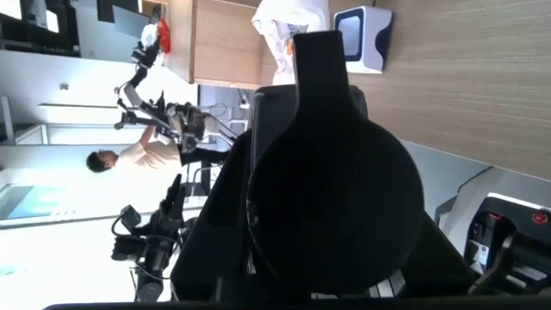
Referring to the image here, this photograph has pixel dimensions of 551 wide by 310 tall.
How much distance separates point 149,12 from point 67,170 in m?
3.270

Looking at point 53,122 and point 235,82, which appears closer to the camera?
point 235,82

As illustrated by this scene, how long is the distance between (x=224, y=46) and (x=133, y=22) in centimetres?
209.6

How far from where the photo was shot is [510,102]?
34.5 cm

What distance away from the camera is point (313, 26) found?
598 mm

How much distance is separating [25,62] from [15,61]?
0.123 m

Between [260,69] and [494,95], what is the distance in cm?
86.1

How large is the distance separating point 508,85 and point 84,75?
21.885 ft

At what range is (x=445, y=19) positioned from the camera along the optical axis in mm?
420

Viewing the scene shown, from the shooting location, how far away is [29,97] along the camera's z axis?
512.9 cm

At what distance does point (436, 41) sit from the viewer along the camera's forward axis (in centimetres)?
43.2

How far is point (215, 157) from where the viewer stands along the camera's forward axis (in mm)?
3835

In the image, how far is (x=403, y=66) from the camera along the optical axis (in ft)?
1.608

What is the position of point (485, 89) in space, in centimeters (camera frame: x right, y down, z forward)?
(27.8, -8.5, 37.1)

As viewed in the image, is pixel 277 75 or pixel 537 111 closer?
pixel 537 111

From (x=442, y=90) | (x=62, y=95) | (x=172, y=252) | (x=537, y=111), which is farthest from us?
(x=62, y=95)

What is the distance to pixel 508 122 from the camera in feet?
1.139

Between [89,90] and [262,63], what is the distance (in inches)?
230.02

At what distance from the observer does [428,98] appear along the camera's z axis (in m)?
0.445

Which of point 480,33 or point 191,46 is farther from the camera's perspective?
point 191,46

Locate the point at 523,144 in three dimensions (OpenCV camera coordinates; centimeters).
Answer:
(29.4, -1.1, 33.4)

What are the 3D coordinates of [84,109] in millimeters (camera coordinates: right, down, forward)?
(-3797, -880, 5595)

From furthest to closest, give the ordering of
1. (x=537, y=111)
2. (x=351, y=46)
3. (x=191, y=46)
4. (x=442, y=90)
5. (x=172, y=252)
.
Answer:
(x=191, y=46), (x=172, y=252), (x=351, y=46), (x=442, y=90), (x=537, y=111)
